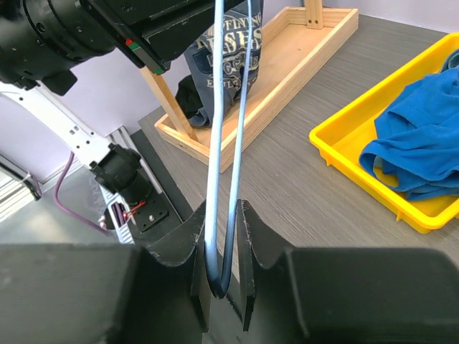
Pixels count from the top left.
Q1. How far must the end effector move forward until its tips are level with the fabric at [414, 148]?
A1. 7.8 inches

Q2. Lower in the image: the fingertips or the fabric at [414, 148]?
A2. the fingertips

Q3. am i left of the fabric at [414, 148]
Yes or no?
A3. yes

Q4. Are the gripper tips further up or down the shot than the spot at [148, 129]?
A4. down

